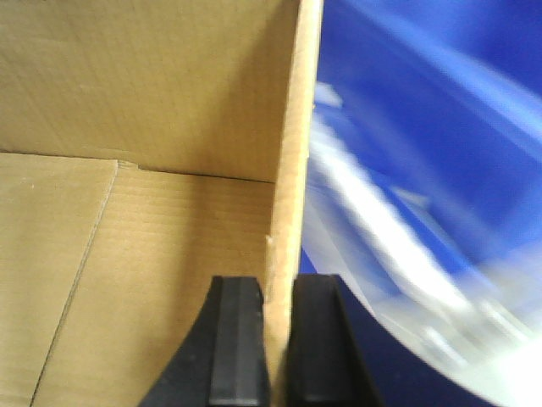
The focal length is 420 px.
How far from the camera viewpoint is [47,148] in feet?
1.099

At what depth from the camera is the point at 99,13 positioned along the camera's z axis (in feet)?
0.750

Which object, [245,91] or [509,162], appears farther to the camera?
[509,162]

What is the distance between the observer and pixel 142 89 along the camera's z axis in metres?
0.262

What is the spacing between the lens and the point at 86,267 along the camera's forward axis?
0.297 meters

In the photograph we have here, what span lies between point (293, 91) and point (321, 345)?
77mm

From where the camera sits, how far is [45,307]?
0.953 ft

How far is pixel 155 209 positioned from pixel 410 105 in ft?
1.019

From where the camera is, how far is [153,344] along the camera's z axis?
0.258 metres

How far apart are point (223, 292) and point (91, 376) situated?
0.738 ft

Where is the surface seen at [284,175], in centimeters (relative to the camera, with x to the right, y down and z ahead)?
(0.4, -0.4, 11.7)

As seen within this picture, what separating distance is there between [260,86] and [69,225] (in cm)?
18.7

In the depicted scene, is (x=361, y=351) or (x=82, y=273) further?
(x=82, y=273)

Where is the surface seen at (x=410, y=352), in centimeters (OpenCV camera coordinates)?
(2.6, 3.0, 7.8)

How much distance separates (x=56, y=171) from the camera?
0.334 metres

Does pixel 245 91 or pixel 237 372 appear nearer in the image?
pixel 237 372

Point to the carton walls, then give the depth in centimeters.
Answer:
[290,144], 12.0 centimeters

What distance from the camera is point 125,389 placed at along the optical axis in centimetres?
26.6
